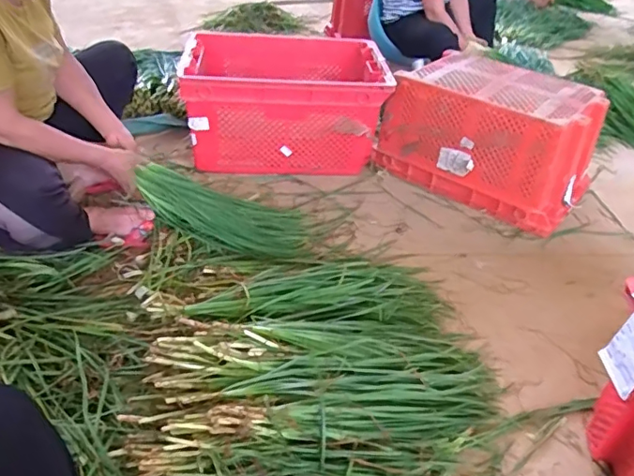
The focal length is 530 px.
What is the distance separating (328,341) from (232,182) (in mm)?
798

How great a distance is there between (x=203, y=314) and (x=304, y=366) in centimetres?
26.1

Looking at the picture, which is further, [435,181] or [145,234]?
[435,181]

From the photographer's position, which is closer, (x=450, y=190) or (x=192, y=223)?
(x=192, y=223)

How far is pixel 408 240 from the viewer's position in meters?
1.470

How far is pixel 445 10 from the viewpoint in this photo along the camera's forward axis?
2.218 metres

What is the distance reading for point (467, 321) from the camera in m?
1.242

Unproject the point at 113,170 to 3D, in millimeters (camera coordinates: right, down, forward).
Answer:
(-506, -170, 1333)

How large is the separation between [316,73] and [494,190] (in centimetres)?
74.4

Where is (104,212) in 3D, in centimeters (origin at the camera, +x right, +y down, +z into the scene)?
(-53.5, -6.5, 134.6)

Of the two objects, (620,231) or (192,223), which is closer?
(192,223)

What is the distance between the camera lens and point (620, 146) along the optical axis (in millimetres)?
2037

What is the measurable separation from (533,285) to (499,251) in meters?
0.137

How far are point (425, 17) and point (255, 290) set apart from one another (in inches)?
62.54

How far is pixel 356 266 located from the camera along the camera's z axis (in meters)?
1.245

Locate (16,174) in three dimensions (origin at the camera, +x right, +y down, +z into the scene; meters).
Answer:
(-0.581, -0.122, 1.032)

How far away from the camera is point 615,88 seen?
2233 mm

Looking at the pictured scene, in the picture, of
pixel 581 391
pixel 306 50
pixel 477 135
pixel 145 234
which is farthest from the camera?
pixel 306 50

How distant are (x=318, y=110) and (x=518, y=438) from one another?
101.0 cm

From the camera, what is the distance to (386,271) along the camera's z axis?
126.9cm

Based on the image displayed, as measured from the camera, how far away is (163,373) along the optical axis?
1.007 metres

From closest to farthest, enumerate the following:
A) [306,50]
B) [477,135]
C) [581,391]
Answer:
1. [581,391]
2. [477,135]
3. [306,50]

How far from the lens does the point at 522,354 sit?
3.846ft
